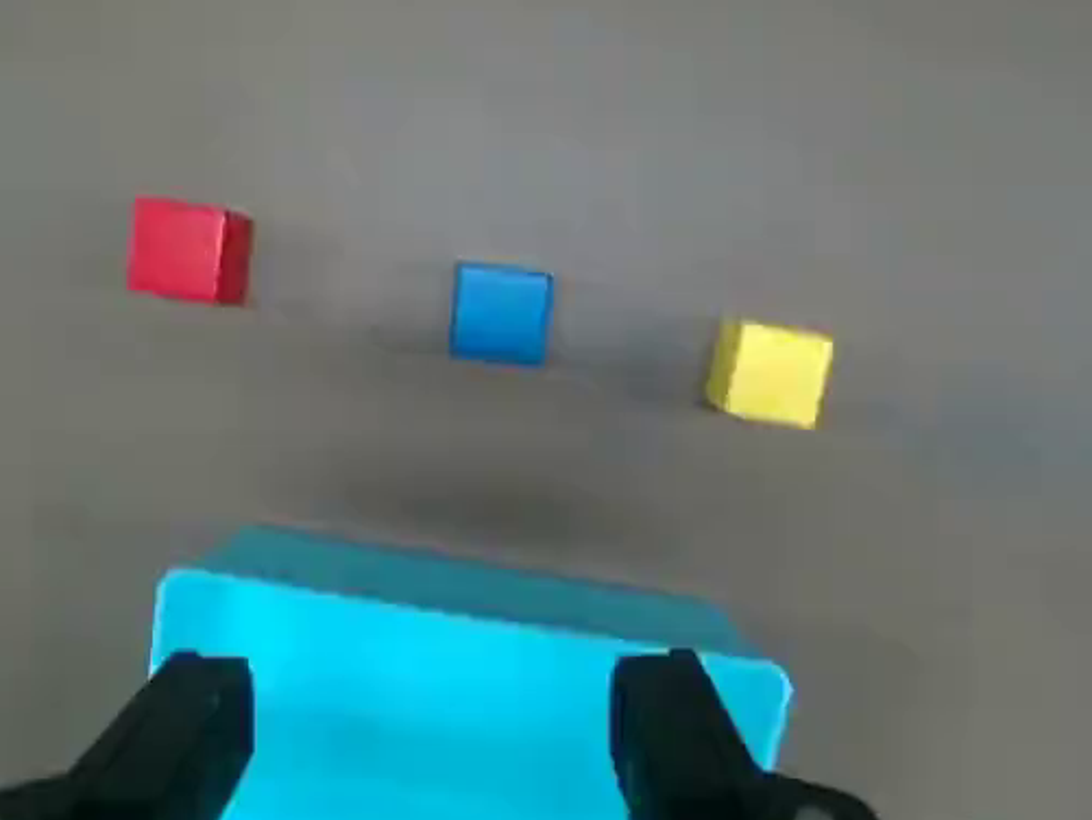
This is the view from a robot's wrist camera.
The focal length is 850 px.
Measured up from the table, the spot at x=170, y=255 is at 4.7 cm.
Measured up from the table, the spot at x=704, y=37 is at 0.0 cm.
